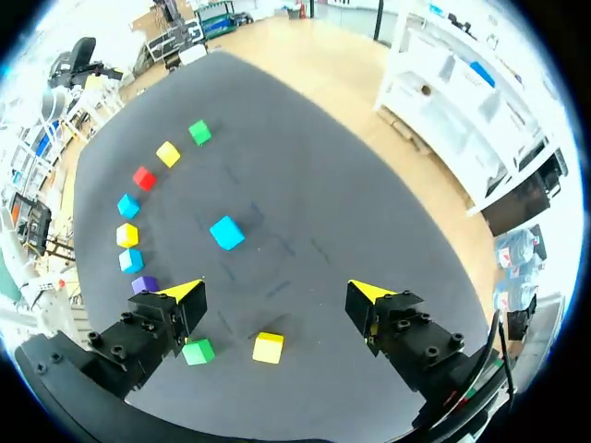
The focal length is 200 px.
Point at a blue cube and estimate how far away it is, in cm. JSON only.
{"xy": [226, 233], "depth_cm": 23.9}
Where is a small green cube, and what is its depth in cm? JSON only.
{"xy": [198, 353], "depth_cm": 18.4}
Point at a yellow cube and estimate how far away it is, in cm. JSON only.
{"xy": [268, 343], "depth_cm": 18.7}
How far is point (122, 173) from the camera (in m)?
0.334
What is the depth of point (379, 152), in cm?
111.8
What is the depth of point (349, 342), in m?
0.205
